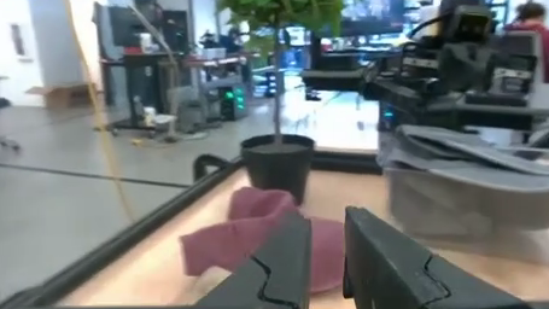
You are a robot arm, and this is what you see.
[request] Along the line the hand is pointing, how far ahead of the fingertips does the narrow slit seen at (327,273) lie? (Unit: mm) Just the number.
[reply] 247
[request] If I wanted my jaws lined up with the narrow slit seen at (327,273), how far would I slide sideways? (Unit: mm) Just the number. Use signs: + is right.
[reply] +31
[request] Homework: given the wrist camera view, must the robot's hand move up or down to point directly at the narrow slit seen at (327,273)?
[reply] down
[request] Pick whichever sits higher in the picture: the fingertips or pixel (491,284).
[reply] the fingertips
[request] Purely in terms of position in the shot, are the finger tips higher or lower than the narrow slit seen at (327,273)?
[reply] higher
